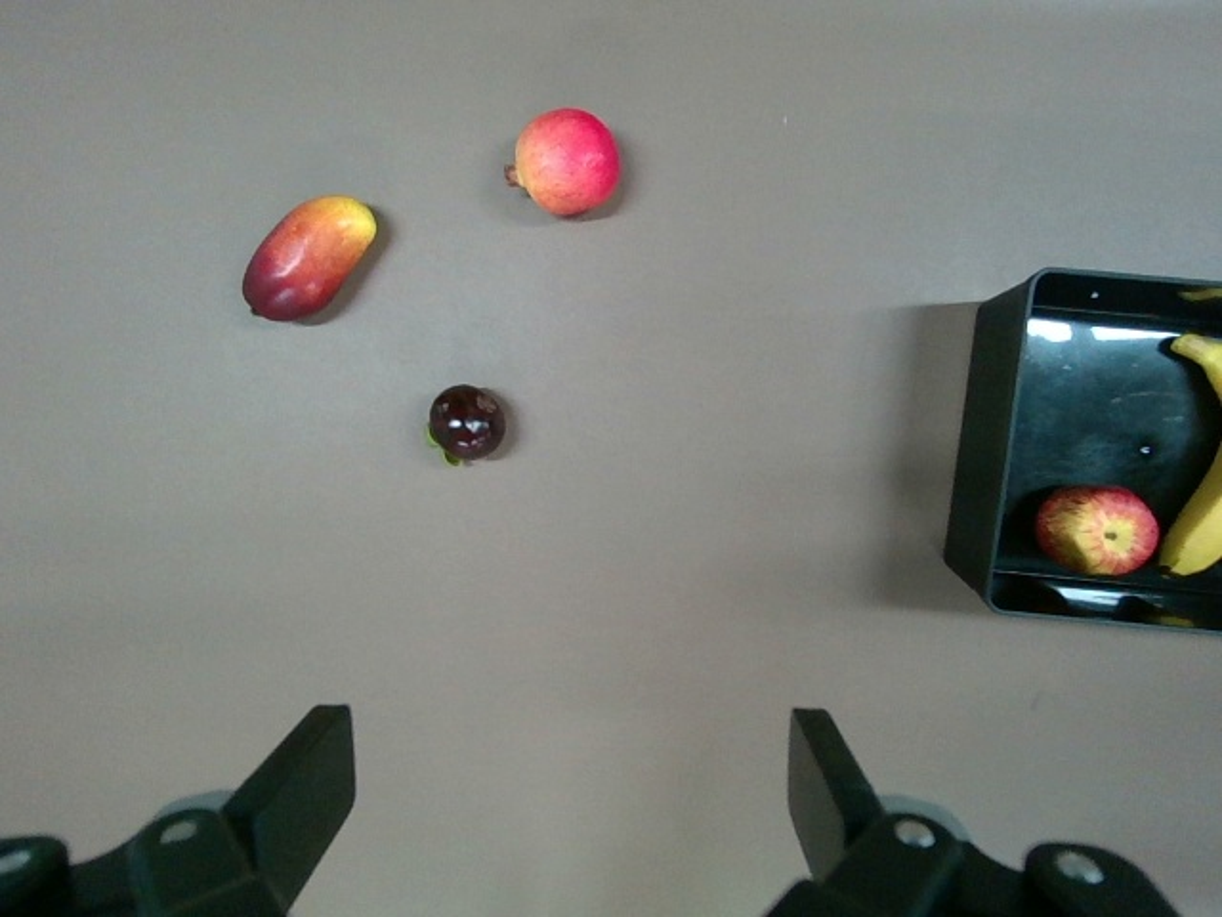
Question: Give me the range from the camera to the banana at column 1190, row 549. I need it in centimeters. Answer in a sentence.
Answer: The banana at column 1190, row 549 is at a depth of 58.1cm.

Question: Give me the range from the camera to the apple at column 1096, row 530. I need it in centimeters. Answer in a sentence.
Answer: The apple at column 1096, row 530 is at a depth of 54.3cm.

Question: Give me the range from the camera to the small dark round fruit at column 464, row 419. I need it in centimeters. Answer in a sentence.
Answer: The small dark round fruit at column 464, row 419 is at a depth of 57.6cm.

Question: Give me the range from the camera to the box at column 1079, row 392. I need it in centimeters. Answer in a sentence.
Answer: The box at column 1079, row 392 is at a depth of 60.0cm.

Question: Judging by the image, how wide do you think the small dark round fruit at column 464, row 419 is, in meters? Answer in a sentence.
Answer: A grasp on the small dark round fruit at column 464, row 419 requires a jaw opening of about 0.058m.

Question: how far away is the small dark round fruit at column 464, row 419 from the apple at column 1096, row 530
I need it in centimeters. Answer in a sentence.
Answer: Taking depth into account, the apple at column 1096, row 530 and the small dark round fruit at column 464, row 419 are 48.2cm apart.

